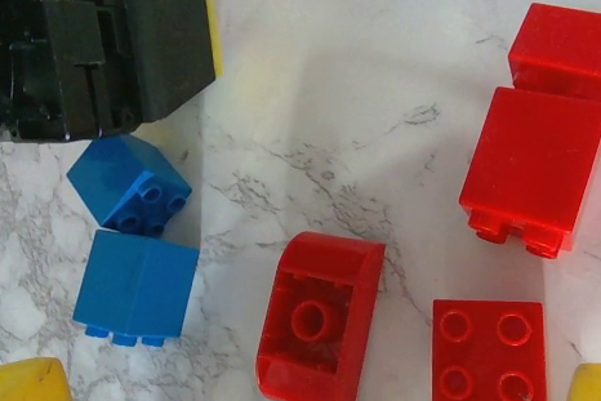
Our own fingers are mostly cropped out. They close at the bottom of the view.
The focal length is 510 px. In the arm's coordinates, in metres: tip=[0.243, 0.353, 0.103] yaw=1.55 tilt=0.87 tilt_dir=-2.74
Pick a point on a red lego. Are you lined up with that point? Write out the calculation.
Red lego: pixel (320, 311)
Going straight down, the gripper lands at: (436, 382)
Gap right in the picture ≈ -0.032 m
Gap up in the picture ≈ 0.022 m
Picture right, in the arm's axes = (cos(yaw), sin(yaw)) = (cos(1.55), sin(1.55)) = (0.021, 1.000)
Picture up, in the arm's axes = (-sin(yaw), cos(yaw)) = (-1.000, 0.021)
Move = gap right × picture right + gap up × picture up = -0.032 × (0.021, 1.000) + 0.022 × (-1.000, 0.021) = (-0.023, -0.032) m
Target = tip + move = (0.243, 0.353) + (-0.023, -0.032) = (0.220, 0.321) m
Distance to move = √((-0.023)² + (-0.032)²) = 0.039 m
Lined up (within 0.02 m)? 0.039 ≥ 0.02, so no
